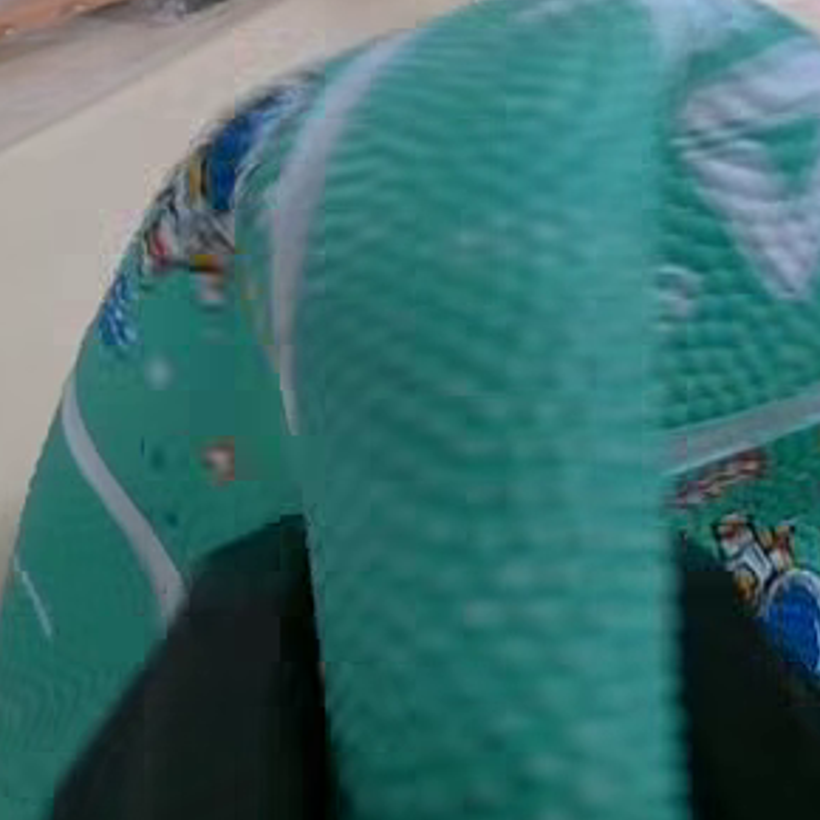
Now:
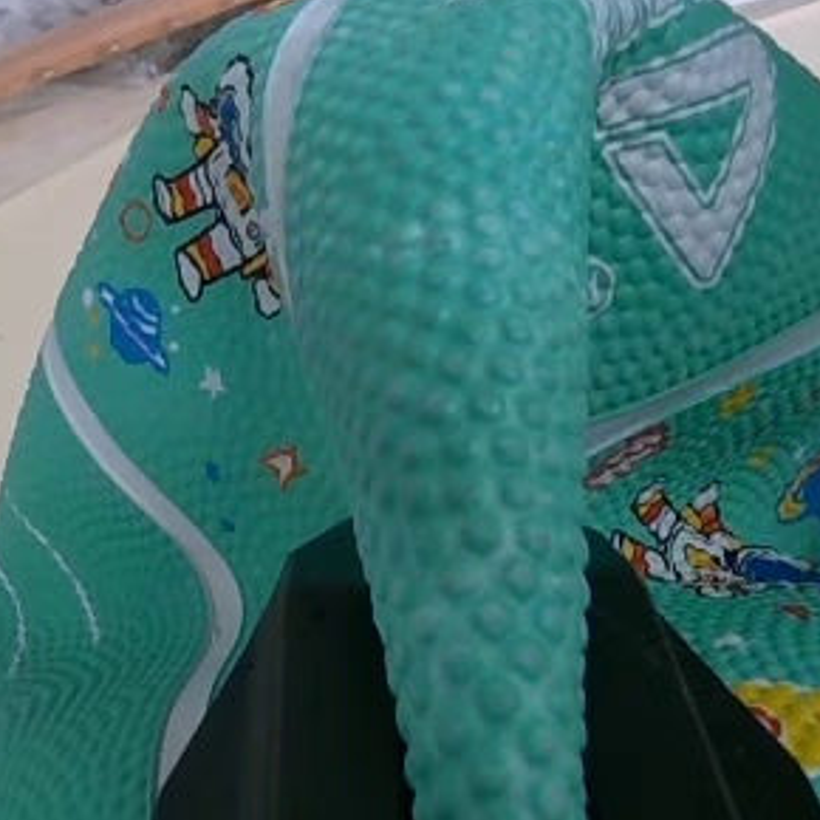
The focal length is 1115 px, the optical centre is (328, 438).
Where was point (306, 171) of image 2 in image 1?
moved
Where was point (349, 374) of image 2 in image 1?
moved
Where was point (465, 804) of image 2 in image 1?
moved
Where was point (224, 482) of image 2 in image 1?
moved
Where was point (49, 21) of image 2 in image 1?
out of view
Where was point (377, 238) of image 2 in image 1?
moved
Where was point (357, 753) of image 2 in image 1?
on the gripper
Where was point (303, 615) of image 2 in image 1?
on the gripper
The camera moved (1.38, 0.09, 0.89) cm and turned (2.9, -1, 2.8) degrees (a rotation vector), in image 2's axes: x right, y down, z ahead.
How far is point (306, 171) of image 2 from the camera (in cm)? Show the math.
Same point in image 1: it moved, so can't triangulate
Depth ~ 7.2 cm
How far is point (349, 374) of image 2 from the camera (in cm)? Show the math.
Same point in image 1: it moved, so can't triangulate
Depth ~ 6.5 cm
